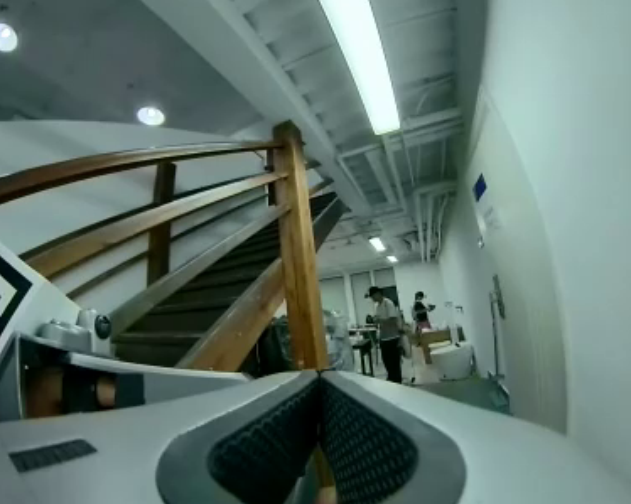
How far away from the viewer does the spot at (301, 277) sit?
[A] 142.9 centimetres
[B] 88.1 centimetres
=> A
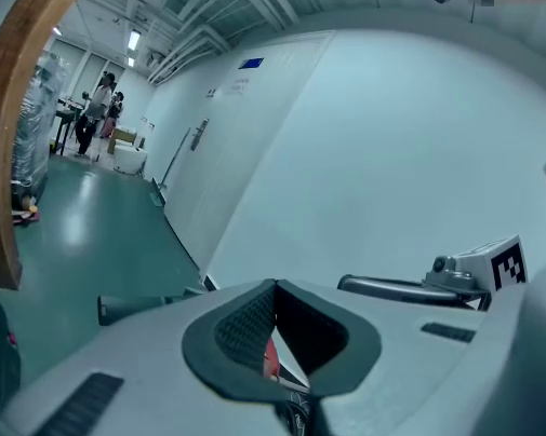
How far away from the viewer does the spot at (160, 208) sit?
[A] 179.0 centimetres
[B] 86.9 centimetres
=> A
